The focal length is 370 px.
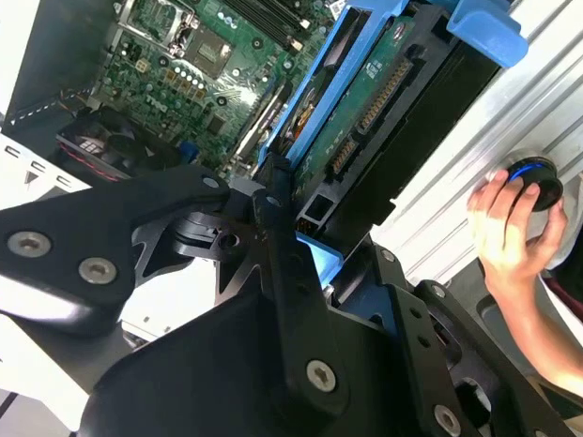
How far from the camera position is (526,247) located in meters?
0.45

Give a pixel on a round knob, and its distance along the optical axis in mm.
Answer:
[537, 179], 421 mm

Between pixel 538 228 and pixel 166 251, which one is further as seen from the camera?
pixel 538 228

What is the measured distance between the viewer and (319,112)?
14.1 centimetres

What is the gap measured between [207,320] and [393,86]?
3.15 inches

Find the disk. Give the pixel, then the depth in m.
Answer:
(364, 103), 0.110 m

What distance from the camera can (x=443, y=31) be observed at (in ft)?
0.32

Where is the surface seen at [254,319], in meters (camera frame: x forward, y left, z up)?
(0.078, 0.008, -0.021)

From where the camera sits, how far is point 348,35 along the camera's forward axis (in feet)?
0.49

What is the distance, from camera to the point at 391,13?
0.371ft

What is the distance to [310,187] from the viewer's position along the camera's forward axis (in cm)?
12.2

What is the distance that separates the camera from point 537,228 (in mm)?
465

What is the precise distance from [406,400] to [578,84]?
0.49m

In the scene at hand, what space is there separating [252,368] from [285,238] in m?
0.04

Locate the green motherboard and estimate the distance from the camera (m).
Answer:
(190,62), 0.399 m

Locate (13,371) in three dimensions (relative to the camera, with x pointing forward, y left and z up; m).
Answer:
(0.066, 0.050, -0.028)

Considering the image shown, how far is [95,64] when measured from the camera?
396 millimetres

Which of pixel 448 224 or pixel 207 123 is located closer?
pixel 207 123

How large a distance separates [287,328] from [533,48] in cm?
46.7

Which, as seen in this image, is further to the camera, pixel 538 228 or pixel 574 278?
pixel 574 278
